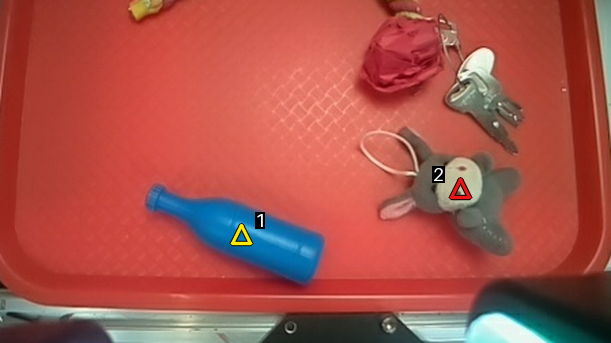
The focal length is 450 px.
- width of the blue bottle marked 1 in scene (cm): 3.2
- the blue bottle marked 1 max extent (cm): 11.2
